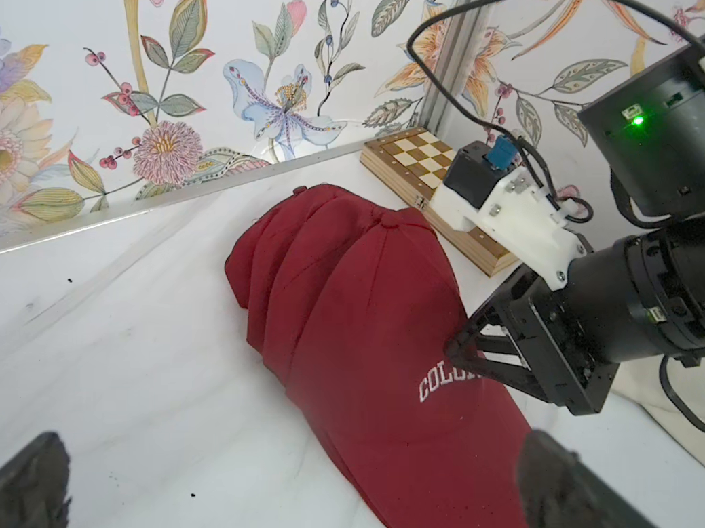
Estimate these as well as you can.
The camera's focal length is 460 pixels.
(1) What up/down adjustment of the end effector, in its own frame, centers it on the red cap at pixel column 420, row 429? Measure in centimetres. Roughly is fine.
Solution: down: 21 cm
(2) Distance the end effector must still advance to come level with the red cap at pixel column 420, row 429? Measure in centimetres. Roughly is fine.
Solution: 17 cm
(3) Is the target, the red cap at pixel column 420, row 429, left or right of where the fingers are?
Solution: right
